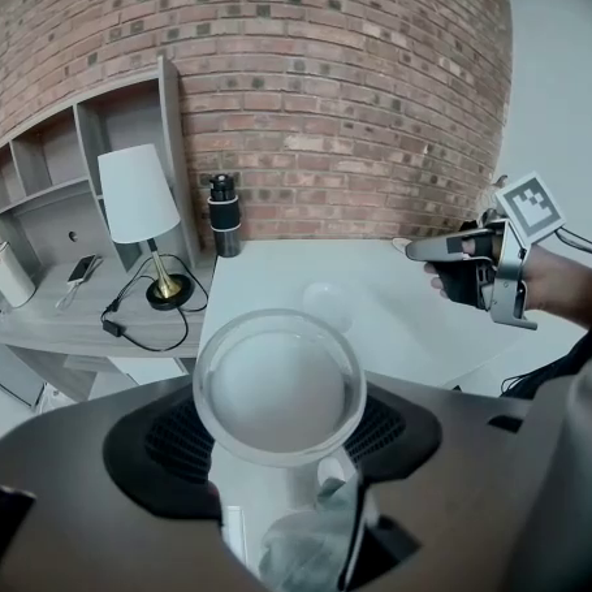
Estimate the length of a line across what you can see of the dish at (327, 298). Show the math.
Physical size ≈ 13.3 cm
Opposite edges: (306, 287), (351, 315)
Apparent size = sqrt((351 - 306)^2 + (315 - 287)^2) = 53 px
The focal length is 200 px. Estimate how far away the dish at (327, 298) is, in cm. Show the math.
Distance = focal length * physical size / apparent size = 200 * 13.3 / 53 = 50.2 cm
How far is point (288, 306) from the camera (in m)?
0.473
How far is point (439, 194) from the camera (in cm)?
67.5
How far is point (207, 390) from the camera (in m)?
0.078
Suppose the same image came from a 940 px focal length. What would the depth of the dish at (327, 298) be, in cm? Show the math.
Distance = focal length * physical size / apparent size = 940 * 13.3 / 53 = 235.9 cm
